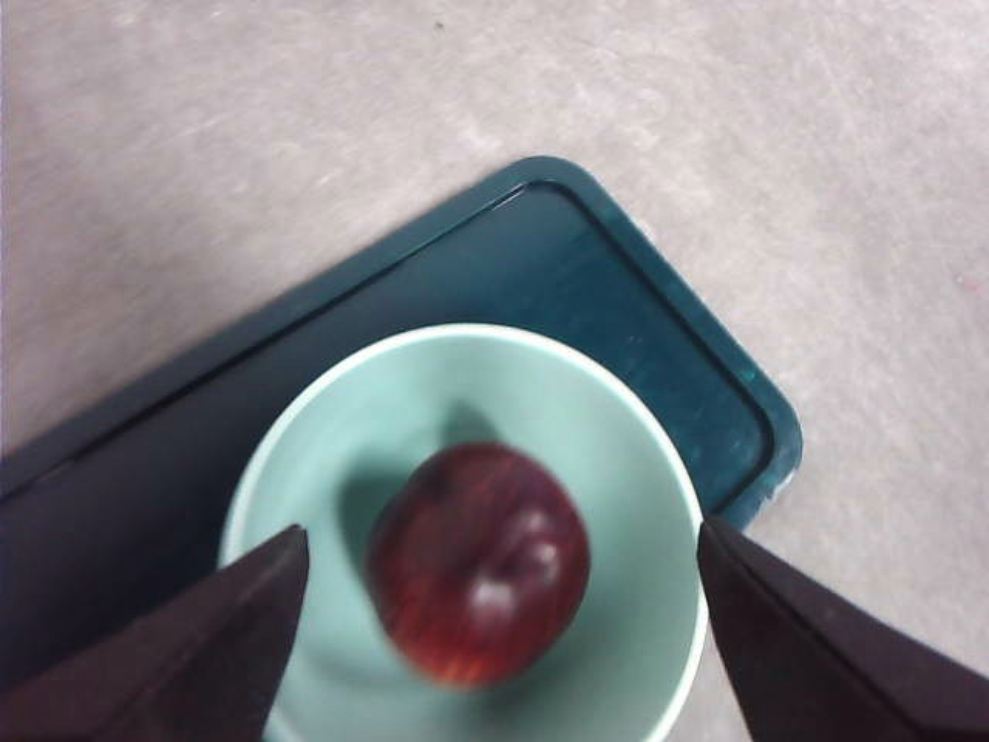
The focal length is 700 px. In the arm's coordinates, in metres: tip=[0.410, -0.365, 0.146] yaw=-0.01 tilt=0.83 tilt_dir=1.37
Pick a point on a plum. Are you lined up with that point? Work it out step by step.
Plum: at (478, 563)
Where the gripper would land if lowered vertically: (464, 590)
Error right in the image: about 0.003 m
Error up in the image: about 0.006 m
Image right, in the arm's axes = (cos(yaw), sin(yaw)) = (cos(-0.01), sin(-0.01)) = (1.000, -0.010)
Image up, in the arm's axes = (-sin(yaw), cos(yaw)) = (0.010, 1.000)
Move = error right * image right + error up * image up = 0.003 * (1.000, -0.010) + 0.006 * (0.010, 1.000) = (0.003, 0.006) m
Target = tip + move = (0.410, -0.365) + (0.003, 0.006) = (0.413, -0.359) m
Length of the move = sqrt(0.003^2 + 0.006^2) = 0.007 m
Lined up (within 0.02 m)? 0.007 < 0.02, so yes
